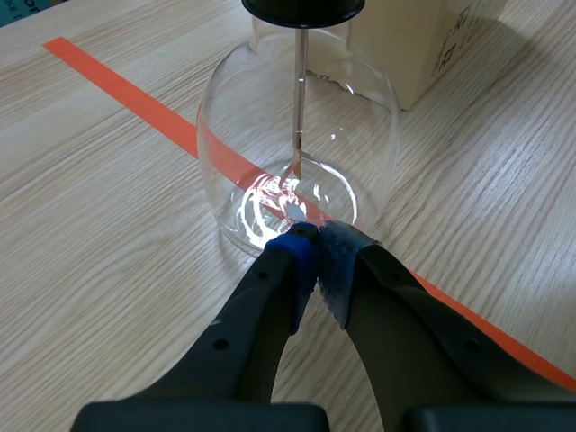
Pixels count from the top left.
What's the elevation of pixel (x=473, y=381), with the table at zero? 4.2 in
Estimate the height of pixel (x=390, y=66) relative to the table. 1.1 in
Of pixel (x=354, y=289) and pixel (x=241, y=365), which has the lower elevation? pixel (x=354, y=289)
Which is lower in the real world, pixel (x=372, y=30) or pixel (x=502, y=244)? pixel (x=502, y=244)
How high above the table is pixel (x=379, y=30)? 1.9 in
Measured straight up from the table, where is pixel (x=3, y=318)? 0.0 in
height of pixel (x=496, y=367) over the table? 4.2 in
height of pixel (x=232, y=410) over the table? 4.8 in
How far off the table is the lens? 6.7 in
